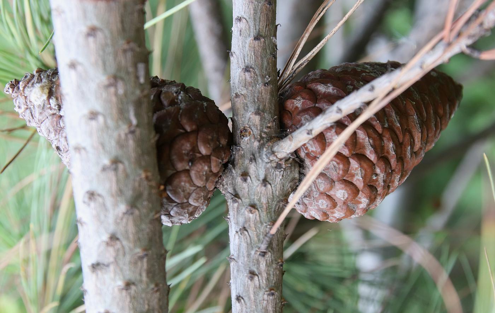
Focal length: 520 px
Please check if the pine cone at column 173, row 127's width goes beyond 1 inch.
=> Yes
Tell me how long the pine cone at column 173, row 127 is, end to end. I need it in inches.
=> 4.1 inches
